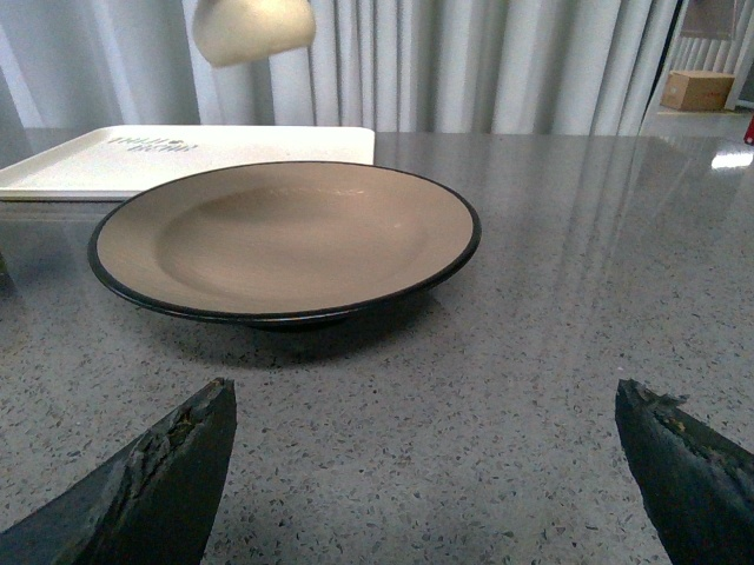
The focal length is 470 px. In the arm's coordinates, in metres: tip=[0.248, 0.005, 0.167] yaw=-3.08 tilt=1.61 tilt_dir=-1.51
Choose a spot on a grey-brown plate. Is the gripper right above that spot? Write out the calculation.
Grey-brown plate: pixel (284, 236)
Spot straight below the gripper: below the image
Gap right in the image ~ -0.074 m
Gap up in the image ~ 0.225 m
Image right, in the arm's axes = (cos(yaw), sin(yaw)) = (cos(-3.08), sin(-3.08)) = (-0.998, -0.062)
Image up, in the arm's axes = (-sin(yaw), cos(yaw)) = (0.062, -0.998)
Move = gap right * image right + gap up * image up = -0.074 * (-0.998, -0.062) + 0.225 * (0.062, -0.998) = (0.088, -0.220) m
Goal = tip + move = (0.248, 0.005) + (0.088, -0.220) = (0.336, -0.215) m
Length of the move = sqrt(0.088**2 + (-0.220)**2) = 0.237 m
Lined up (within 0.02 m)? 0.237 >= 0.02, so no
